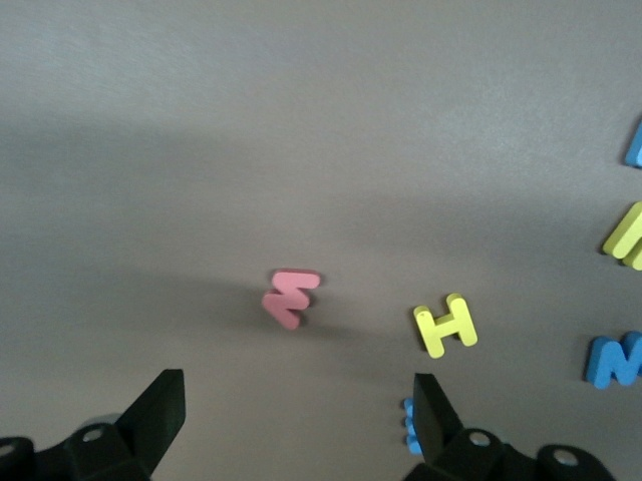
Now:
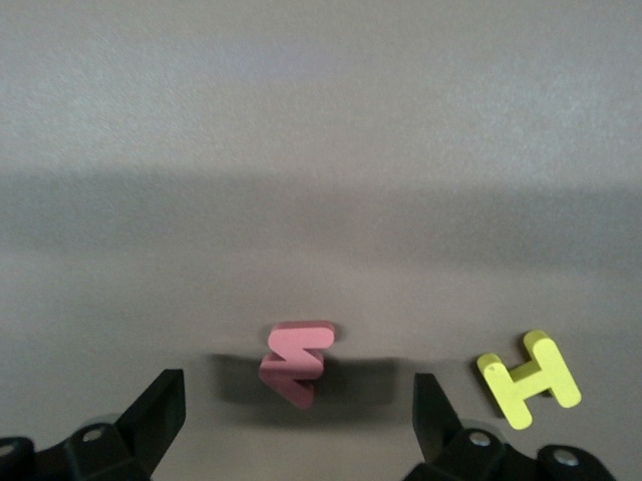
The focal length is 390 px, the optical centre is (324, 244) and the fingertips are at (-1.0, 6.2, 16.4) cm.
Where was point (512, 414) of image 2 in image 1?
[431, 347]
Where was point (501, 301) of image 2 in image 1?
[435, 270]
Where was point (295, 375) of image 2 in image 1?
[288, 305]
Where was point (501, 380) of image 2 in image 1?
[427, 323]
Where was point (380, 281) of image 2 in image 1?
[356, 247]
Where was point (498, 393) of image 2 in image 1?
[424, 332]
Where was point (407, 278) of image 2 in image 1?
[374, 247]
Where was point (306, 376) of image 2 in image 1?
[296, 307]
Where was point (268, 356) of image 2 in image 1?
[269, 291]
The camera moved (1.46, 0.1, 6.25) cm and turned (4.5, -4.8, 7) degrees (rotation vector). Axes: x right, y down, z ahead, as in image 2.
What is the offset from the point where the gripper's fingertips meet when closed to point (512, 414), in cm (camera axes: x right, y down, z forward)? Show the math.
Same point in image 1: (431, 347)
Lens distortion: small
Without the rotation = (431, 347) rotated by (-4.5, 4.8, -7) degrees = (484, 367)
Shift in y = 367 - 414 = -47 px
Pixels from centre = 367 - 244 = 123 px
Depth = (focal length * move down - pixels from centre * move ahead) / shift = (390 * 0.1 - 123 * 6.25) / (-47) = (39 - 768.75) / (-47) = -729.75 / (-47) = 15.5 cm
Right of the camera = (x - centre x) * depth / focal length = (512 - 324) * 15.5 / 390 = 7.5 cm
Down from the camera = (y - centre y) * depth / focal length = (414 - 244) * 15.5 / 390 = 6.8 cm
From the fingertips = (right, down, depth) - fingertips = (7.5, 6.8, 15.5) - (-1.0, 6.2, 16.4) = (8.5, 0.6, -0.9) cm
Between the fingers? no
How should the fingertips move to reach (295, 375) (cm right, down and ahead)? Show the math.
Same point in image 1: (288, 305)
Lens distortion: small
Without the rotation = (288, 305) rotated by (-4.5, 4.8, -7) degrees = (330, 339)
Shift in y = 339 - 375 = -36 px
Pixels from centre = 339 - 244 = 95 px
Depth = (focal length * move down - pixels from centre * move ahead) / shift = (390 * 0.1 - 95 * 6.25) / (-36) = (39 - 593.75) / (-36) = -554.75 / (-36) = 15.4 cm
Right of the camera = (x - centre x) * depth / focal length = (295 - 324) * 15.4 / 390 = -1.1 cm
Down from the camera = (y - centre y) * depth / focal length = (375 - 244) * 15.4 / 390 = 5.2 cm
From the fingertips = (right, down, depth) - fingertips = (-1.1, 5.2, 15.4) - (-1.0, 6.2, 16.4) = (-0.1, -1.0, -1.0) cm
Between the fingers? maybe
